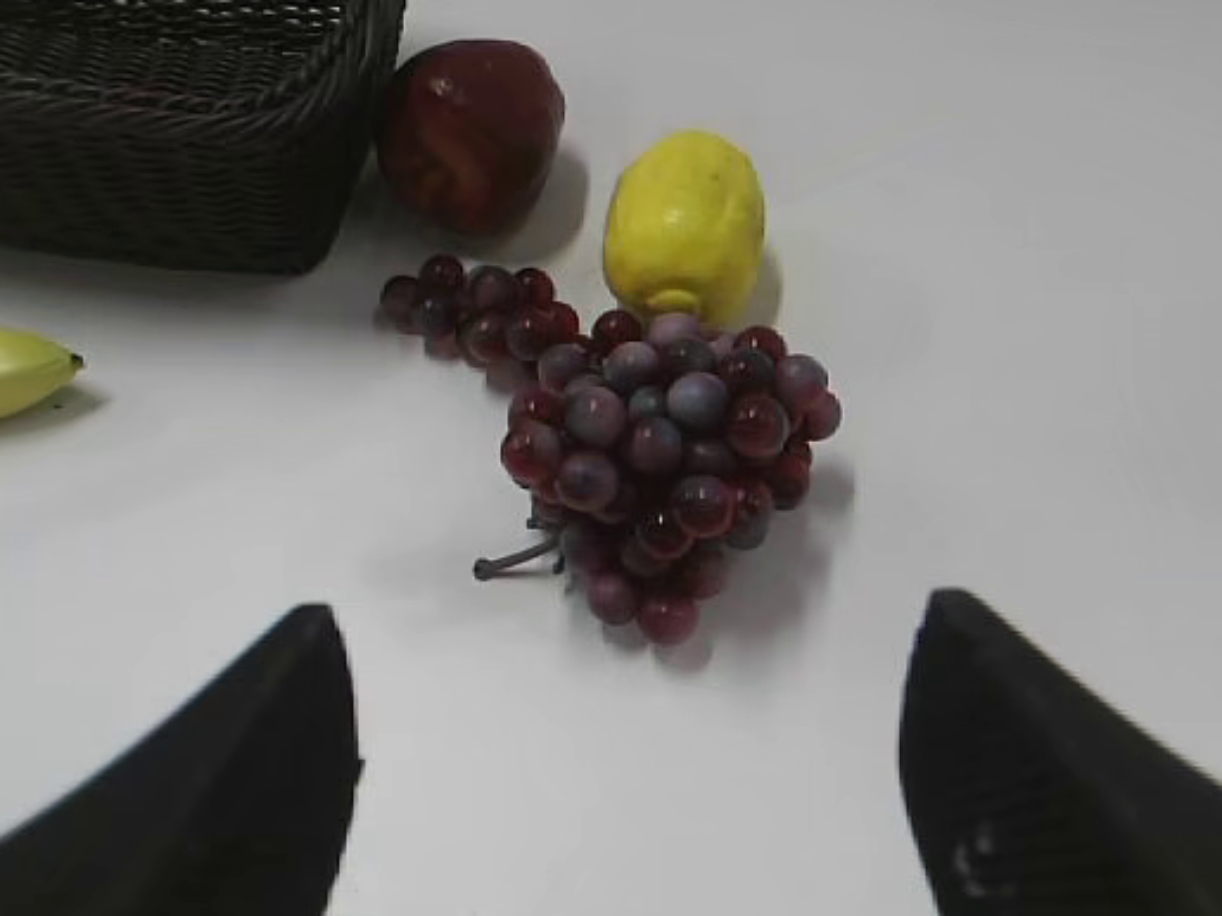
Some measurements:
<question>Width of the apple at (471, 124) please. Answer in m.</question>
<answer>0.066 m</answer>
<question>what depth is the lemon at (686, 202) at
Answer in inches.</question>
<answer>16.4 in</answer>
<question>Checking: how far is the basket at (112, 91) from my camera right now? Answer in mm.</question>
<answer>385 mm</answer>
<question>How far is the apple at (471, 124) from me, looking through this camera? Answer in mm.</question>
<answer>442 mm</answer>
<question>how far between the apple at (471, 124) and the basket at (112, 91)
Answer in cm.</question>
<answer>12.3 cm</answer>
